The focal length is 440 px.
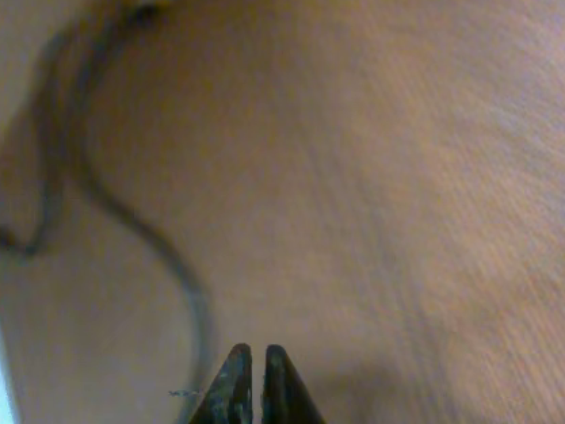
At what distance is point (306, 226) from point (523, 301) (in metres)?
0.088

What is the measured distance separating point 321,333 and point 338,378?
2.0cm

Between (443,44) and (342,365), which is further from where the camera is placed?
(342,365)

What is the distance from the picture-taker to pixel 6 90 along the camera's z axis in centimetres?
33.1

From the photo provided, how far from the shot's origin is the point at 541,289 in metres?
0.146

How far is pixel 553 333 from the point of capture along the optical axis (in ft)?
0.475

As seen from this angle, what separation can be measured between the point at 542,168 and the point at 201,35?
176 mm

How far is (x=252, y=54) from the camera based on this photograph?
21.3cm

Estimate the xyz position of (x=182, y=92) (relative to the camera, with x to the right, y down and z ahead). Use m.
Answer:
(-0.057, -0.068, 0.246)

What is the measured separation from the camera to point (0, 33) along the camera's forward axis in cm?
28.1

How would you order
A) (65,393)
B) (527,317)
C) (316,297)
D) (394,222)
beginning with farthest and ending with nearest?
(65,393) → (316,297) → (394,222) → (527,317)

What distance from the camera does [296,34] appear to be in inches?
7.80

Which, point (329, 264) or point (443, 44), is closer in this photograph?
point (443, 44)

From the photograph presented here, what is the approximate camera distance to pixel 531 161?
146 millimetres

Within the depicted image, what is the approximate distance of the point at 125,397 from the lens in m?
0.297

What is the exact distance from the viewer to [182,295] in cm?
25.5

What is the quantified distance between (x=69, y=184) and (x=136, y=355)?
14.1 centimetres

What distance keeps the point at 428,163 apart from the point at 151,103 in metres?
0.173

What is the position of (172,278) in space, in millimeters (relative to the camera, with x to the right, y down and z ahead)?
(-65, 39, 259)

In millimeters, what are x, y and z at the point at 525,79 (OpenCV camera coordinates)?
(79, -43, 146)

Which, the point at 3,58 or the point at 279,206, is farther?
the point at 3,58

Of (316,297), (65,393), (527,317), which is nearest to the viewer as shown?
(527,317)
